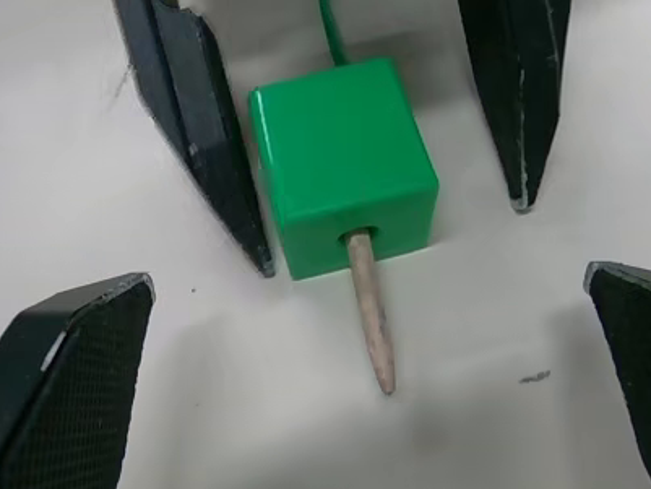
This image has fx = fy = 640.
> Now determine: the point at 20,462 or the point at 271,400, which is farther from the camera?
The point at 271,400
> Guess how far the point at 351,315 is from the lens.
Roughly 12.8 cm
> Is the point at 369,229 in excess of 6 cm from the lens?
Yes
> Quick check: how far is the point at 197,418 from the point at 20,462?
Roughly 6.5 cm
